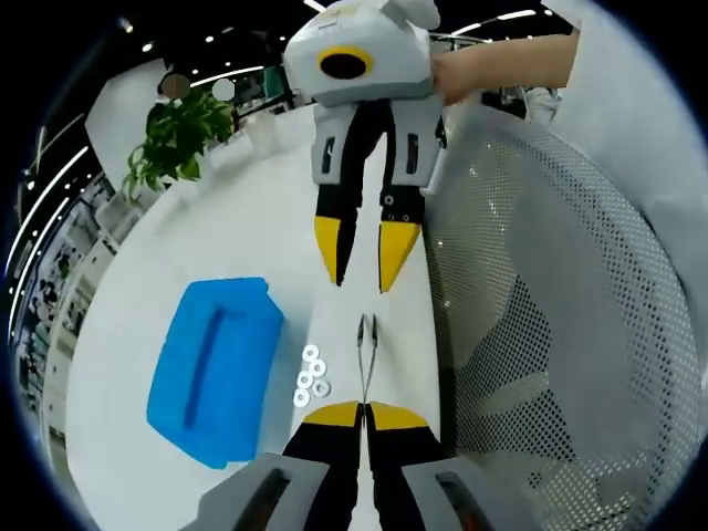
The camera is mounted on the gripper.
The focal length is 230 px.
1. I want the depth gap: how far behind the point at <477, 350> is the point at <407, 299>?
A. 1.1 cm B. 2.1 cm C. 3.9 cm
C
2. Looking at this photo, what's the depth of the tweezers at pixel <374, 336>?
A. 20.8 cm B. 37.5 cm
A
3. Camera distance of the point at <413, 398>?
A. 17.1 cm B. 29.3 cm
A
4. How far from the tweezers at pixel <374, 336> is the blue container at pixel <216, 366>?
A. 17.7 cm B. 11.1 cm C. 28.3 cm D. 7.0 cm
A
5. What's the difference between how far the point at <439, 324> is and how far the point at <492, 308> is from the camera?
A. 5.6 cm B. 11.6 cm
A
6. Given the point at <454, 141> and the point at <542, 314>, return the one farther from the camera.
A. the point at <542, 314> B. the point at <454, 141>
B
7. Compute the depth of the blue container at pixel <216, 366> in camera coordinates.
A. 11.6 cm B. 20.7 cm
B
